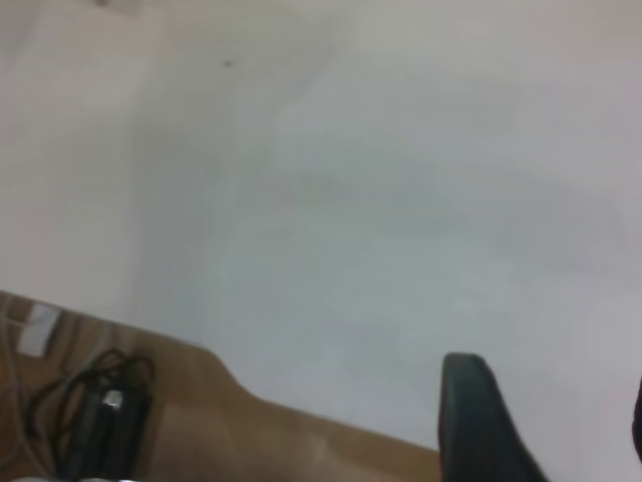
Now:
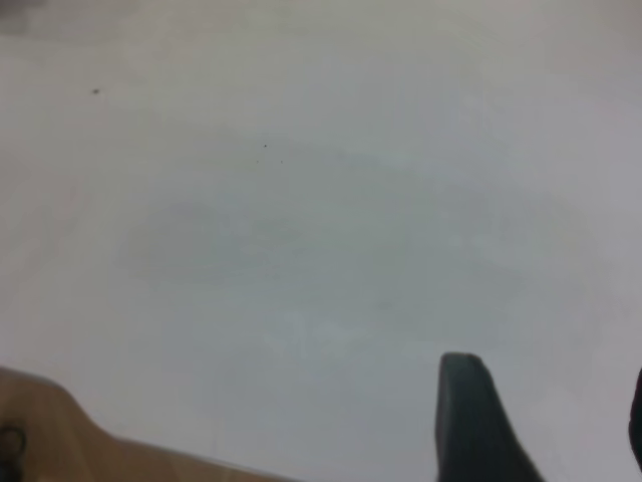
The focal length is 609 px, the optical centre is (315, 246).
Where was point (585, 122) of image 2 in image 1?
out of view
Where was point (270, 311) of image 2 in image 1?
[399, 286]
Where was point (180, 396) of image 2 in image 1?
[316, 367]
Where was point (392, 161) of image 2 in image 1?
[525, 123]
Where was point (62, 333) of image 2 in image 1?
[207, 306]
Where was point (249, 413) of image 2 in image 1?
[383, 385]
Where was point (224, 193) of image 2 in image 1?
[349, 165]
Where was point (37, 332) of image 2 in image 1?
[184, 305]
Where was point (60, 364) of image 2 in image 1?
[207, 334]
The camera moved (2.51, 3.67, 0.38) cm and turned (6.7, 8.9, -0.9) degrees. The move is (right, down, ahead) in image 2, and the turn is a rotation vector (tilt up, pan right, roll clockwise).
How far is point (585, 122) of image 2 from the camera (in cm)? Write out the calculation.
Match in image 1: out of view, so can't triangulate
Estimated depth ≈ 55.3 cm
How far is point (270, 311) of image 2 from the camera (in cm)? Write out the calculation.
Match in image 1: (399, 286)
Lens distortion: small
Without the rotation = (399, 286) rotated by (-6.7, -8.9, 0.9) degrees = (303, 358)
Disparity in y = 358 − 311 = 47 px
Pixels from centre = 358 − 246 = 112 px
Depth = (focal length × move down − pixels from centre × move ahead) ÷ disparity = (609 × 3.67 − 112 × 0.38) ÷ 47 = (2235.03 − 42.56) ÷ 47 = 2192.47 ÷ 47 = 46.6 cm
